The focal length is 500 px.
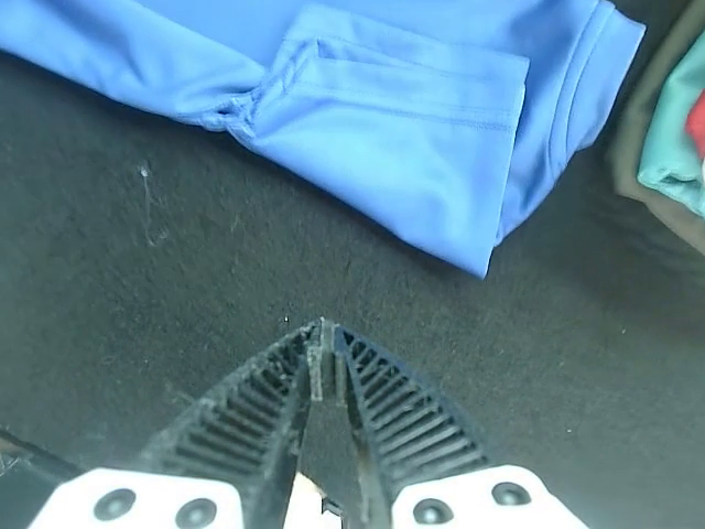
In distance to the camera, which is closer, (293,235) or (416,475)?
(416,475)

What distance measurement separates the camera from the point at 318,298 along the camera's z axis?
26.0 centimetres

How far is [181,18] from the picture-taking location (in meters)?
0.230

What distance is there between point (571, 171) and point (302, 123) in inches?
5.39

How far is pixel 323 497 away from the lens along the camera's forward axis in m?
0.274

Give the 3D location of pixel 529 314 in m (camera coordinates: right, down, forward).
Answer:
(0.097, 0.031, 0.265)

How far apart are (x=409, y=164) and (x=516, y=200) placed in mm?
55

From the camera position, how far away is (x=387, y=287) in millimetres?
260

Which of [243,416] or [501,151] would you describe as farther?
[501,151]

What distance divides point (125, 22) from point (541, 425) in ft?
0.936

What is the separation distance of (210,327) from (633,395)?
0.231m

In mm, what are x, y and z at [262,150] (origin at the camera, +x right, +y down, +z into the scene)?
(-38, -48, 226)

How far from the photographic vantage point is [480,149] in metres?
0.230

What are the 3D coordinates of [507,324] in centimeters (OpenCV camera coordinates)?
(8.5, 3.6, 26.5)

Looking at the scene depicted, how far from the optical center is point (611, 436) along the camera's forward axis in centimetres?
27.9

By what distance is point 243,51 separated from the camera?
23.2cm

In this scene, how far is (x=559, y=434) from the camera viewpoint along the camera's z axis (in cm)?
27.8

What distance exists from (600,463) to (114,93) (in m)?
0.312

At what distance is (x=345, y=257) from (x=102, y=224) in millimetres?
121

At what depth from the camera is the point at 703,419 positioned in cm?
27.8
